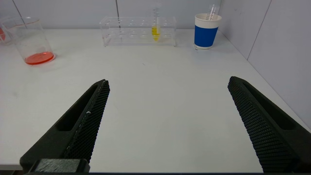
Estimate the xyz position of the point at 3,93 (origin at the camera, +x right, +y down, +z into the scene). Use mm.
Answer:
(-323, 9, 332)

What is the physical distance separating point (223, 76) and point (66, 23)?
25.69 inches

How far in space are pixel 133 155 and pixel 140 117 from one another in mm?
72

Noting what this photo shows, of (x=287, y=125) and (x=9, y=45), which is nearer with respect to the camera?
(x=287, y=125)

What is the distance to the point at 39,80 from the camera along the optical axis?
36.8 centimetres

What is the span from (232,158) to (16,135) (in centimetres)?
33.5

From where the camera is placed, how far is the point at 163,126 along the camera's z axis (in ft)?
0.876

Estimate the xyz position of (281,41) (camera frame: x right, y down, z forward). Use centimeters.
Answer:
(25.5, -9.8, 32.1)

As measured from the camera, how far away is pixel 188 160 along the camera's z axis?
221 millimetres

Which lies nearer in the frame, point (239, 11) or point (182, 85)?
point (182, 85)

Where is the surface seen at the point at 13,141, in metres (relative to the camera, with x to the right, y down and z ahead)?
(-0.222, 0.080, 0.243)

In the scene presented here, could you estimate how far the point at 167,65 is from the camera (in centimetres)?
42.6

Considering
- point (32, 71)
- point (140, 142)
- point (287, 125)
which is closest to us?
point (287, 125)

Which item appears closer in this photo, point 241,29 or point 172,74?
point 172,74

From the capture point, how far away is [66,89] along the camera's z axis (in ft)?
1.130

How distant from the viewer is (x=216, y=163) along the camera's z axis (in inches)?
8.56

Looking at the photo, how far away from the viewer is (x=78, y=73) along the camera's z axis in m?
0.393

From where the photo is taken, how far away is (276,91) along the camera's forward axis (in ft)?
1.105

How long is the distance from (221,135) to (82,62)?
390 mm

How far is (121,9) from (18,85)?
0.443 m

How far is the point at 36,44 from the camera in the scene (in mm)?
406

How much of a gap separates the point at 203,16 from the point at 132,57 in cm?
25.9

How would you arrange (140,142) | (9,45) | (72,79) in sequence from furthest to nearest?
(9,45) > (72,79) > (140,142)
